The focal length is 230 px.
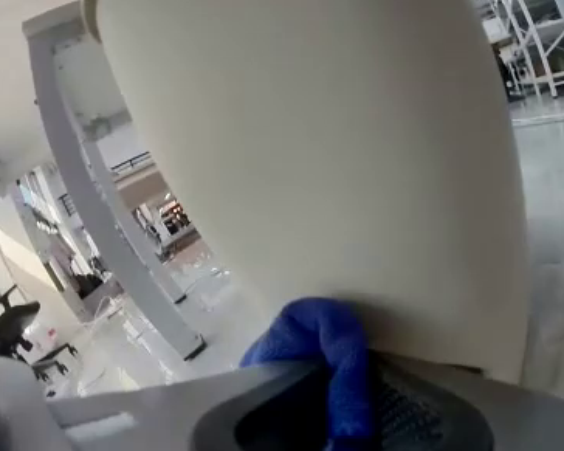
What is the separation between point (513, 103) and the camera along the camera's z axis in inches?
57.36

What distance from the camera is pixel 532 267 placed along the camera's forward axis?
0.558 ft

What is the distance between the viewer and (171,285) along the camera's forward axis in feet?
2.880

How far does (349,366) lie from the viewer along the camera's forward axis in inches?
3.38

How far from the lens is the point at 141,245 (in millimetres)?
837

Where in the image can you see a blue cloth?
[338,380]

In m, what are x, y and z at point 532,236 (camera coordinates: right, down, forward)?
(0.335, 0.011, 0.203)

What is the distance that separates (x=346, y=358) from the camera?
8.8cm

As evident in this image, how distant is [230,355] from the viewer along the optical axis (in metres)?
0.400

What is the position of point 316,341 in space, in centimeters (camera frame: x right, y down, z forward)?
(1.4, 5.3, 9.9)

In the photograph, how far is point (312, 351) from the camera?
0.323 ft
